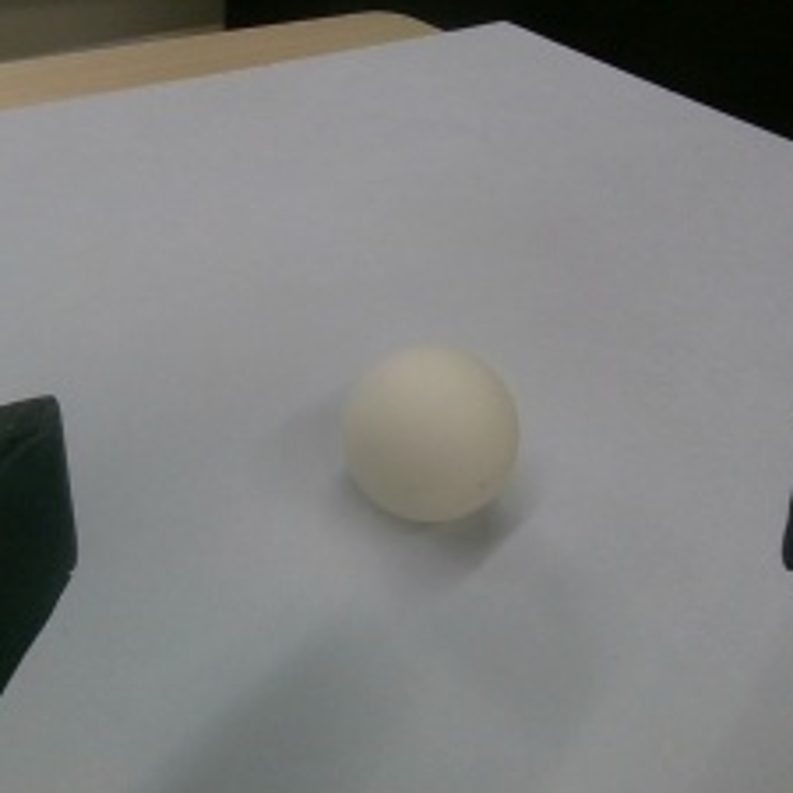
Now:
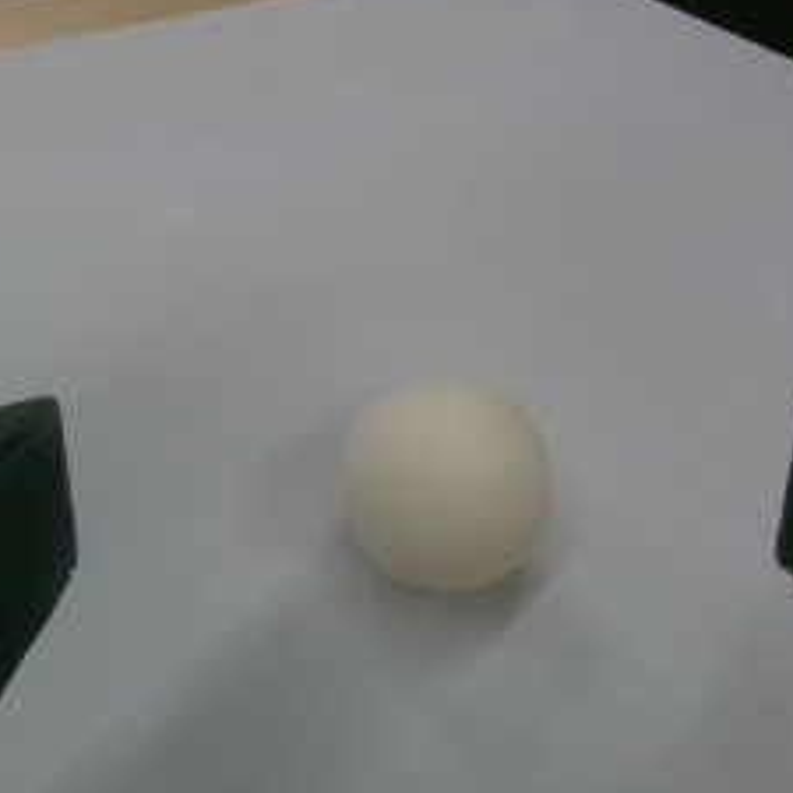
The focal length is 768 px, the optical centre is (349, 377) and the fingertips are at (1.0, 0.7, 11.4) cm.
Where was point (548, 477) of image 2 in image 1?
[516, 426]
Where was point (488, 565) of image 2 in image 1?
[467, 497]
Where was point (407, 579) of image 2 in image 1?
[399, 513]
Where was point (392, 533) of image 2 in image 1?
[387, 468]
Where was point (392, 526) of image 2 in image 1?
[387, 462]
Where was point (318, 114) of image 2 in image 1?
[315, 157]
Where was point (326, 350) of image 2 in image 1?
[324, 345]
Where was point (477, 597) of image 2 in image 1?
[461, 529]
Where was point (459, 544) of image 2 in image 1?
[444, 473]
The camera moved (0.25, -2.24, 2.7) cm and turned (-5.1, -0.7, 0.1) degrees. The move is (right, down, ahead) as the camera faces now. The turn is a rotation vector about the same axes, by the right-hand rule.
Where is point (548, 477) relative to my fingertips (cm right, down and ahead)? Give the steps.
In image 1: (516, 426)
Lens distortion: small
Corrected for the turn = (516, 426) rotated by (5.1, 0.7, -0.1) degrees = (526, 357)
Shift in y = 357 - 477 = -120 px
Pixels from centre = 357 - 377 = -20 px
Depth = (focal length · move down - pixels from centre · move ahead) / shift = (768 · (-2.24) - (-20) · 2.7) / (-120) = (-1720.32 - (-54)) / (-120) = -1666.32 / (-120) = 13.9 cm
Right of the camera = (x - centre x) · depth / focal length = (548 - 349) · 13.9 / 768 = 3.6 cm
Down from the camera = (y - centre y) · depth / focal length = (477 - 377) · 13.9 / 768 = 1.8 cm
Offset = (right, down, depth) - fingertips = (3.6, 1.8, 13.9) - (1.0, 0.7, 11.4) = (2.6, 1.1, 2.5) cm
Between the fingers? no
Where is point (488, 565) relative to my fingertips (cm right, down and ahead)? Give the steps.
In image 1: (467, 497)
Lens distortion: small
Corrected for the turn = (467, 497) rotated by (5.1, 0.7, -0.1) degrees = (476, 428)
Shift in y = 428 - 565 = -137 px
Pixels from centre = 428 - 377 = 51 px
Depth = (focal length · move down - pixels from centre · move ahead) / shift = (768 · (-2.24) - 51 · 2.7) / (-137) = (-1720.32 - 137.7) / (-137) = -1858.02 / (-137) = 13.6 cm
Right of the camera = (x - centre x) · depth / focal length = (488 - 349) · 13.6 / 768 = 2.5 cm
Down from the camera = (y - centre y) · depth / focal length = (565 - 377) · 13.6 / 768 = 3.3 cm
Offset = (right, down, depth) - fingertips = (2.5, 3.3, 13.6) - (1.0, 0.7, 11.4) = (1.5, 2.6, 2.2) cm
Between the fingers? no
